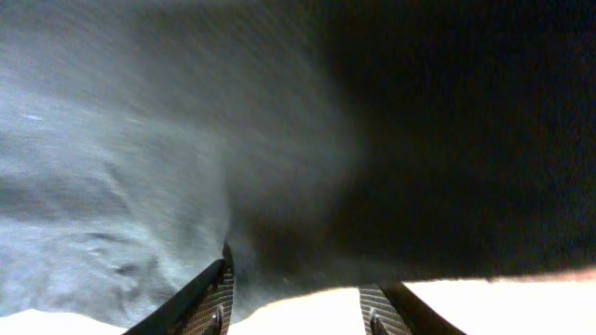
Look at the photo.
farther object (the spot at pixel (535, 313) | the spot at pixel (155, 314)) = spot at pixel (535, 313)
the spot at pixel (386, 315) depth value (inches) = 2.8
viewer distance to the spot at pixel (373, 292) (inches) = 3.1
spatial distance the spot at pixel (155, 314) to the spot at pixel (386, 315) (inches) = 2.0
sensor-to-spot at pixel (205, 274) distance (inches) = 3.1
